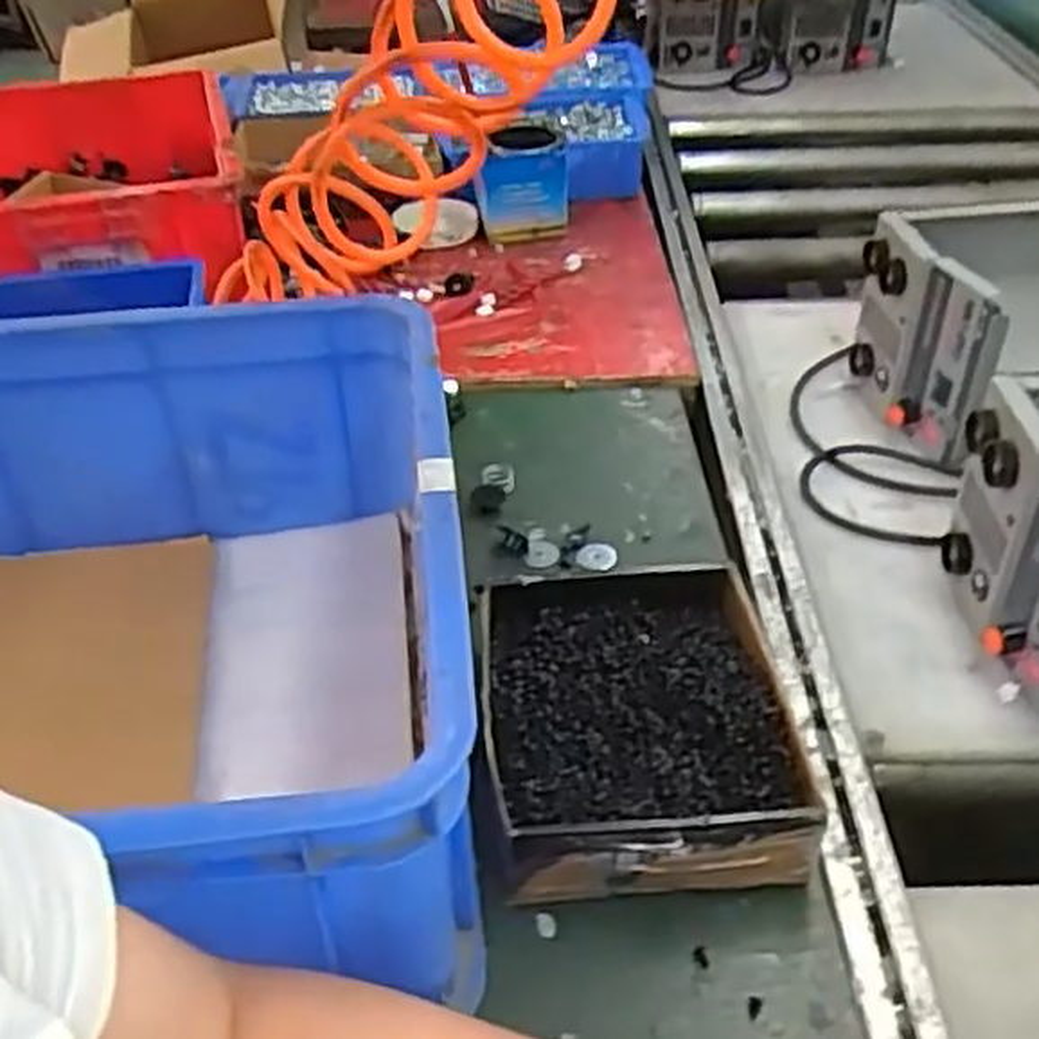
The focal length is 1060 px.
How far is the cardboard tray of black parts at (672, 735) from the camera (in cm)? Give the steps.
Opposite edges: (479, 783), (814, 785)
Real size ~ 19.8 cm
Size in pixels = sqrt((814 - 479)**2 + (785 - 783)**2) = 335 px
Distance = focal length * real size / size in pixels = 1060 * 19.8 / 335 = 62.7 cm
